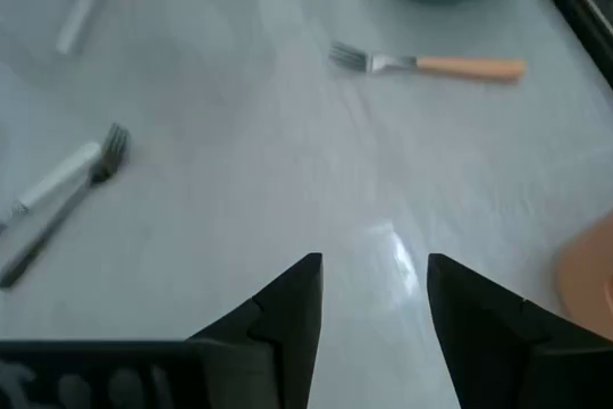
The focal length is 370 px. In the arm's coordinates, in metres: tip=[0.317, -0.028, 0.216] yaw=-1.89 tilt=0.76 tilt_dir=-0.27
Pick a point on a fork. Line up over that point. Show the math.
Fork: pixel (492, 68)
Where the gripper would land: (363, 330)
Gap right in the picture: about 0.141 m
Gap up in the picture: about 0.256 m
Picture right, in the arm's axes = (cos(yaw), sin(yaw)) = (cos(-1.89), sin(-1.89)) = (-0.314, -0.949)
Picture up, in the arm's axes = (-sin(yaw), cos(yaw)) = (0.949, -0.314)
Move = gap right * picture right + gap up * picture up = 0.141 * (-0.314, -0.949) + 0.256 * (0.949, -0.314) = (0.199, -0.214) m
New position = tip + move = (0.317, -0.028) + (0.199, -0.214) = (0.516, -0.242) m
Length of the move = sqrt(0.199^2 + (-0.214)^2) = 0.292 m
Already lined up (within 0.02 m)? 0.292 >= 0.02, so no
